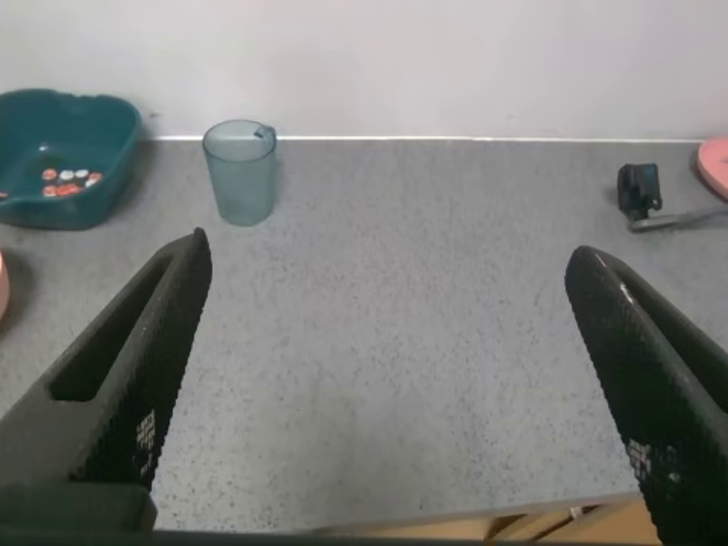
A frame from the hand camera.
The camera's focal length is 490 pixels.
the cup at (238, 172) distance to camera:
55.5 centimetres
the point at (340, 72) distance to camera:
69.5 centimetres
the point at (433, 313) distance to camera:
57.9 centimetres
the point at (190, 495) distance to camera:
41.9 centimetres
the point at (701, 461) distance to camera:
7.7 centimetres
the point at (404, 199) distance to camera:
70.4 centimetres
